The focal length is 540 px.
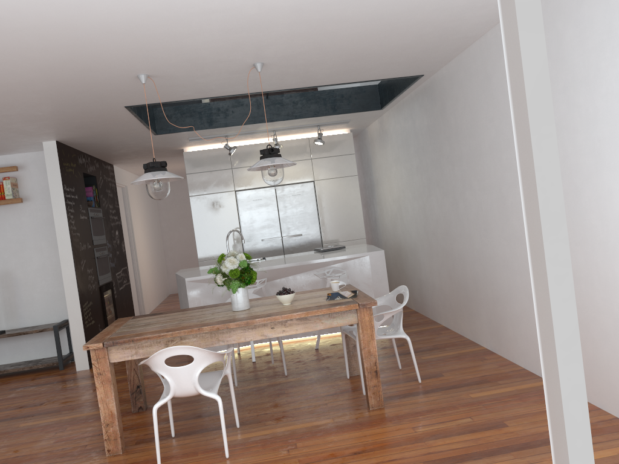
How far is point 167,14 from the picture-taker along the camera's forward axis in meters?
2.82

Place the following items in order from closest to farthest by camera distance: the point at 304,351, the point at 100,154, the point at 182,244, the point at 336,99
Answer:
the point at 304,351
the point at 336,99
the point at 100,154
the point at 182,244

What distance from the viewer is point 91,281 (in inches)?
249

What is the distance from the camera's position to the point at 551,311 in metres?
1.73

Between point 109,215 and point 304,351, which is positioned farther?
point 109,215

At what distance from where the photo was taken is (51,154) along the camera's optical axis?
577 centimetres

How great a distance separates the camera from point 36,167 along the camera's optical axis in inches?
247

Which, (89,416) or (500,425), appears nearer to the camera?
(500,425)

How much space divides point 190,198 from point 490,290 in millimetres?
4441

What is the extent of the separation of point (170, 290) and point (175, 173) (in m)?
2.88

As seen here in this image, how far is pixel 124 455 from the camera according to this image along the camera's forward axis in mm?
3403

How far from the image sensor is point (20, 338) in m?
6.28

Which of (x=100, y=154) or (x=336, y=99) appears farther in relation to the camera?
(x=100, y=154)

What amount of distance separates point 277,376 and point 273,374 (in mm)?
66

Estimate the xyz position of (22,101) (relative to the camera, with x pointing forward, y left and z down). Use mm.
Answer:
(4089, 2193, -998)

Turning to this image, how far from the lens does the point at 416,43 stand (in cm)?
394

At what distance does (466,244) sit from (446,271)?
2.20ft

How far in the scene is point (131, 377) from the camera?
13.8ft

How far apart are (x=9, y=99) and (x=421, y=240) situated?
4200mm

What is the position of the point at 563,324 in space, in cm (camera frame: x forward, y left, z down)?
(173, -82, 30)

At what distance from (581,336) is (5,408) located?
471cm

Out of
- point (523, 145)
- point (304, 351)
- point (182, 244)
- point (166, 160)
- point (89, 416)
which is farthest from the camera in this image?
point (182, 244)

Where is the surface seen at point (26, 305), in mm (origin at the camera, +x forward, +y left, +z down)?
(6281, 3311, 861)
